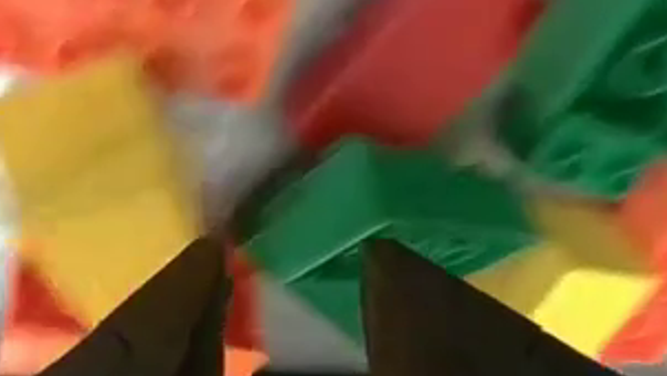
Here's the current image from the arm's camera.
Q: For the log: distance between the spot at pixel x=131, y=328 and the spot at pixel x=7, y=255, in centimeters? Reply in plain English.
A: Approximately 13.5 cm.
Q: I need to know if the spot at pixel x=597, y=140 is closer than 40 cm to the camera. Answer yes or no.
A: yes
Q: How far away from the viewer does the spot at pixel x=551, y=268 sit, in centimeters? Reply in plain English.
A: Its depth is about 20.3 cm.
Q: What is the distance between the camera and the spot at pixel x=131, y=328, in centimeters? Reply in plain English.
A: Depth: 7.3 cm.
